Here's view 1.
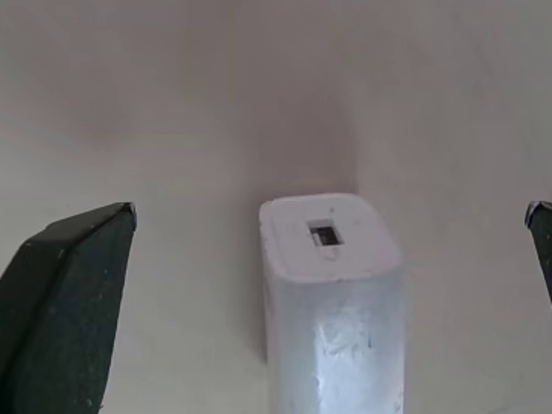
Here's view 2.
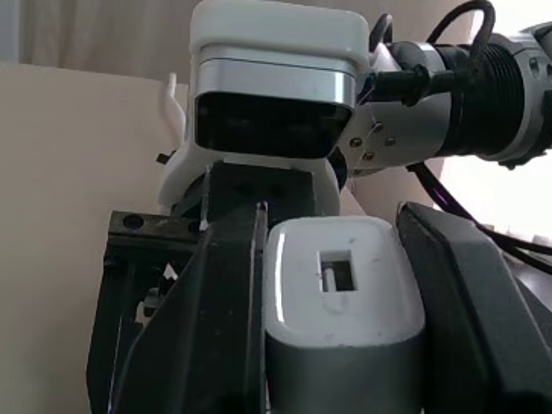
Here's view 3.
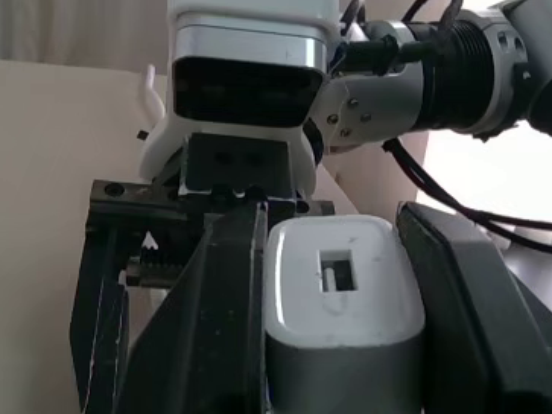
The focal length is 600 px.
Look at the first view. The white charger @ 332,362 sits 10.9 centimetres from the camera.
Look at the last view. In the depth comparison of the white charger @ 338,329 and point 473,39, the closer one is the white charger @ 338,329.
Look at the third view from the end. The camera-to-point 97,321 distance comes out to 8.5 centimetres.
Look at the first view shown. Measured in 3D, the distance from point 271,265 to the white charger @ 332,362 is 2.0 centimetres.
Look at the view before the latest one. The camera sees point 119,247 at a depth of 16.9 centimetres.
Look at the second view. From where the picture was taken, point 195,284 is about 7.6 centimetres away.
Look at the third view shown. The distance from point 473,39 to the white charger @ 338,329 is 25.5 centimetres.
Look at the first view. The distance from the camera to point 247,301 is 13.8 centimetres.
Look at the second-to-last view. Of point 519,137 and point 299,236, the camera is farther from point 519,137.
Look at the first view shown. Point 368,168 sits 13.1 centimetres from the camera.
